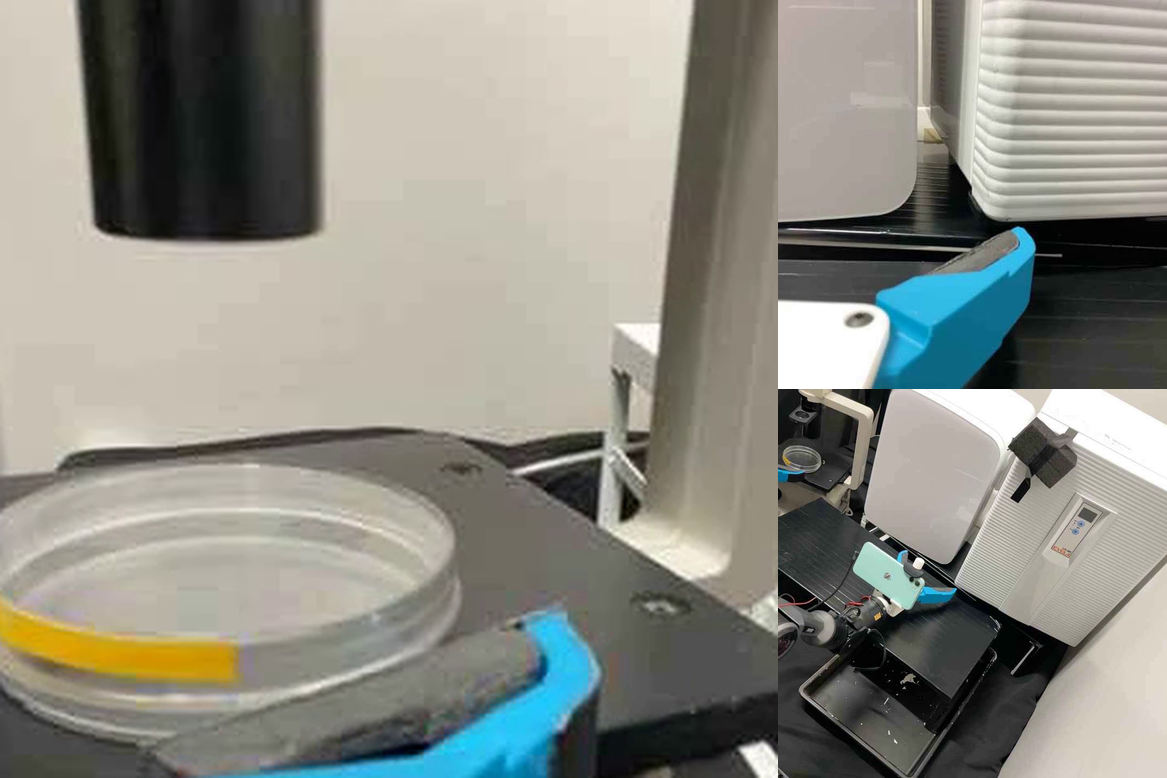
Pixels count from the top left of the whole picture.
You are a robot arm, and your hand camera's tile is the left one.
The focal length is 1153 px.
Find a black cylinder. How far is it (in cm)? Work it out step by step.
Position in the image: (198, 73)
Endpoints: (83, 66), (319, 66)
Apparent size = 319 − 83 = 236 px
True size ≈ 4.2 cm
Distance = focal length × true size ÷ apparent size = 1153 × 4.2 ÷ 236 = 20.5 cm
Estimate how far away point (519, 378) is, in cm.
102.1
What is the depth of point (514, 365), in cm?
101.7
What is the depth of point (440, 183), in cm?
95.9
